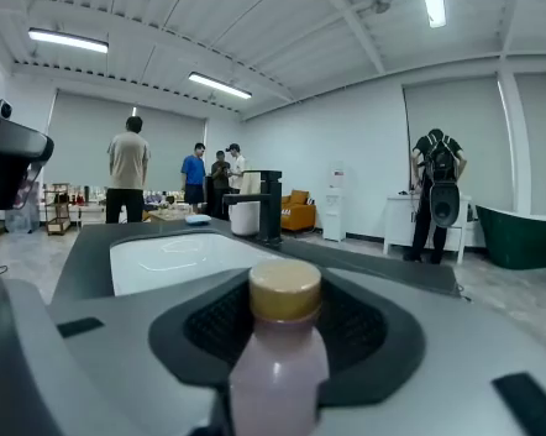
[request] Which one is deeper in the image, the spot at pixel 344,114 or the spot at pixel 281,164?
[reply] spot at pixel 281,164
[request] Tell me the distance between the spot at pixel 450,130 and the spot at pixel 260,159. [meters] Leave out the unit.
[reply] 3.84
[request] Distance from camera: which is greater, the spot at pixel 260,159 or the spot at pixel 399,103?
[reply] spot at pixel 260,159
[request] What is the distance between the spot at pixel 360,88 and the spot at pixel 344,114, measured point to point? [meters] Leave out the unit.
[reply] 0.55
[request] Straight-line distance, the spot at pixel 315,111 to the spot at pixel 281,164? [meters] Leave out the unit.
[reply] 1.35
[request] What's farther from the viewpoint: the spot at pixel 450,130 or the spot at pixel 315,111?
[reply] spot at pixel 315,111
